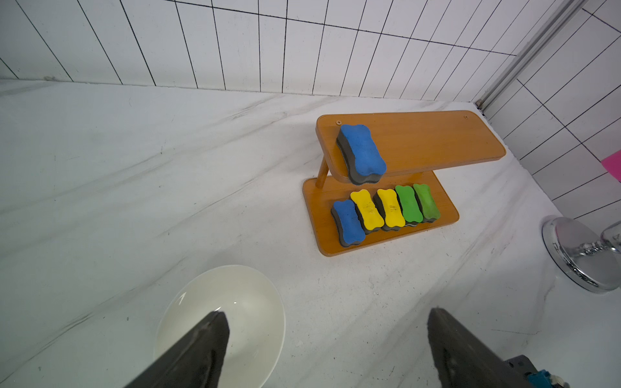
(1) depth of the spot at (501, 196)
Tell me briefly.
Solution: Roughly 50.6 centimetres from the viewpoint.
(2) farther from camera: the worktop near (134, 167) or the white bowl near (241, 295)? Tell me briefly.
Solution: That's the worktop.
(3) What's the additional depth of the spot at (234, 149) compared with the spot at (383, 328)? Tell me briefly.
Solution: The spot at (234, 149) is 9.2 centimetres farther back.
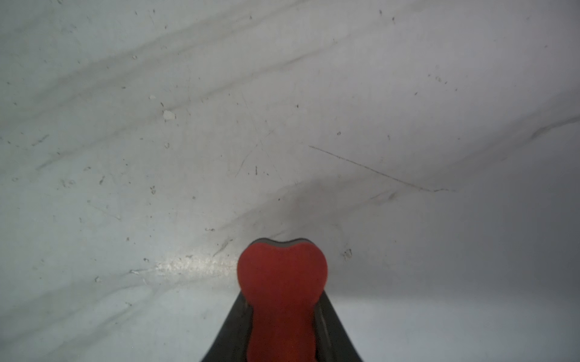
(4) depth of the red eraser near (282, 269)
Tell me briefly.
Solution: Roughly 7.9 centimetres from the viewpoint.
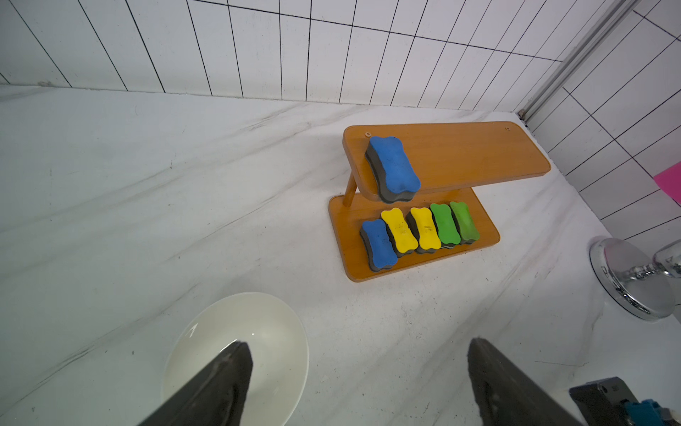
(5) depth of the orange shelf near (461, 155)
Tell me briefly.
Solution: Roughly 29.9 centimetres from the viewpoint.
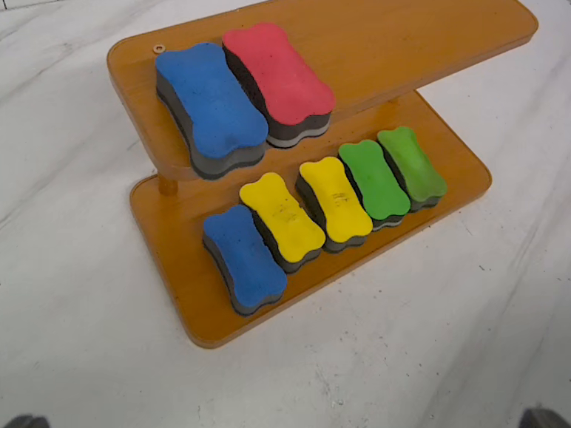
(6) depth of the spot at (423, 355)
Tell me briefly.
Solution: Roughly 36.8 centimetres from the viewpoint.
